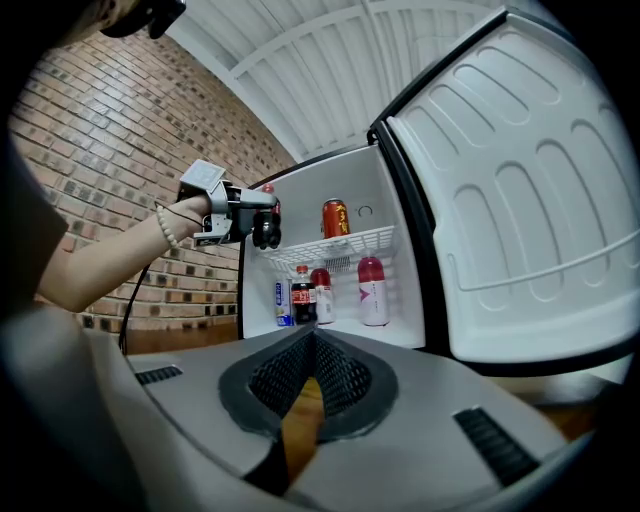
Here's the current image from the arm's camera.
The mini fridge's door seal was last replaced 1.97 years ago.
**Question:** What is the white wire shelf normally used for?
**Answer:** It is used to hold food or drinks inside a fridge.

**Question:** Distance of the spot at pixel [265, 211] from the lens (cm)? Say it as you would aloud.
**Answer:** Thirty centimetres

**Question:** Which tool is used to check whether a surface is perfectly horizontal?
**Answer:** A spirit level.

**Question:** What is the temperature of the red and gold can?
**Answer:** Can't tell from a photo.

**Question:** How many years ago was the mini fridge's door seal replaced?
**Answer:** It was replaced 1.97 years ago.

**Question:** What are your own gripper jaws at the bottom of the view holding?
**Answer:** Nothing; the jaws look empty.

